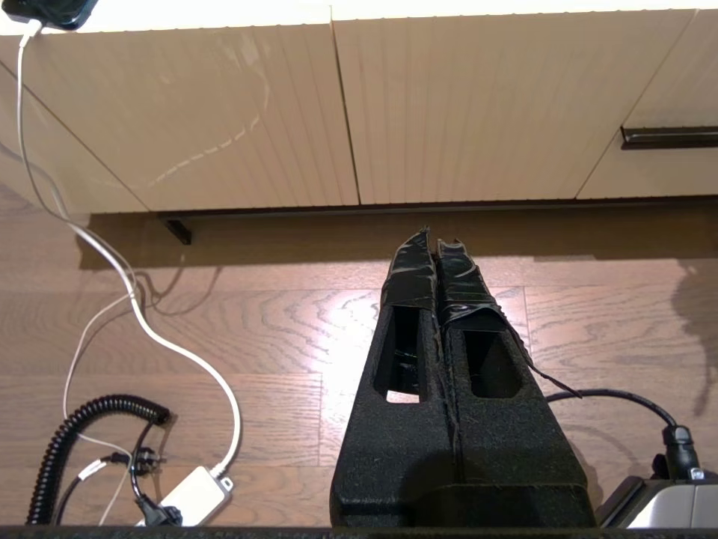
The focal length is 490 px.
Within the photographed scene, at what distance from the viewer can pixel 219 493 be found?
2.317 feet

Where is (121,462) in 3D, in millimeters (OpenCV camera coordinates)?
(-367, 299, 766)

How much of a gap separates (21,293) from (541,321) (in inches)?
35.15

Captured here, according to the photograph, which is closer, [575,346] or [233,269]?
[575,346]

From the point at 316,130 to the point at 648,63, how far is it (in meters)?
0.35

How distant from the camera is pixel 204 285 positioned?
0.85 meters

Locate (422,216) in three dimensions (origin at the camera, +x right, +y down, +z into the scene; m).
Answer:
(0.112, -0.092, 0.853)

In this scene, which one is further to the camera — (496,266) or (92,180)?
(496,266)

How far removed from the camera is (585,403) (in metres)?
0.71

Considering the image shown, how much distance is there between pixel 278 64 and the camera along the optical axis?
47.3 centimetres

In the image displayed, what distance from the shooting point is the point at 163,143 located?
58.8 cm

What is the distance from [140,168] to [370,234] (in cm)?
37.3

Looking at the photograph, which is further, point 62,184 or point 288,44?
point 62,184

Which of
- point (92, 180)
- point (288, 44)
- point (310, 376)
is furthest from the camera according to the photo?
point (310, 376)

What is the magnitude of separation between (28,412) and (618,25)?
0.97 meters

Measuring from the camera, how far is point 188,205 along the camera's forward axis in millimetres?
729

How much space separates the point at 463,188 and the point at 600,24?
0.29 metres

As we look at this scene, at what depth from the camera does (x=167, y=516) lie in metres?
0.68

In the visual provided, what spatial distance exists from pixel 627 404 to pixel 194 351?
0.68m

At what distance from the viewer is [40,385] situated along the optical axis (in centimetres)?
82.3

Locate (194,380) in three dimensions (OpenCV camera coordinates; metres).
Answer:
(-0.263, 0.179, 0.795)

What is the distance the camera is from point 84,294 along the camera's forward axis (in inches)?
34.05

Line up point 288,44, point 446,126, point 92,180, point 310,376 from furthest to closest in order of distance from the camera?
point 310,376
point 92,180
point 446,126
point 288,44
